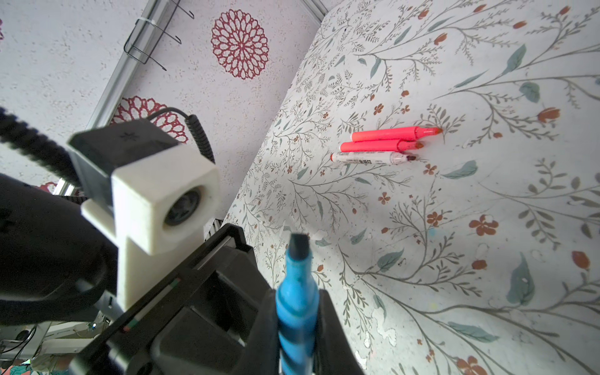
- Would a robot that believes the white pen @ (390, 158) is further right than the parallel blue pen @ (297, 300) in this view be mistaken?
- no
- In the camera's view, should the gripper head left or right to get from the white pen @ (390, 158) to the parallel blue pen @ (297, 300)?
- left
- After exchanging the positions of the parallel blue pen @ (297, 300) and the white pen @ (390, 158), would the camera see the white pen @ (390, 158) as the more distant of the two?
- no
- If the camera focused exactly on the parallel blue pen @ (297, 300), would the white pen @ (390, 158) be blurred because it lies in front of the focus or behind the focus?
- behind the focus
- If you swept your eyes down from the top edge of the picture, which of the white pen @ (390, 158) or the parallel blue pen @ (297, 300) would you come to first?
- the white pen
- Where would you grab the red pen cap @ (411, 133), its left or right side, to pull it in toward the middle of the image?
- left
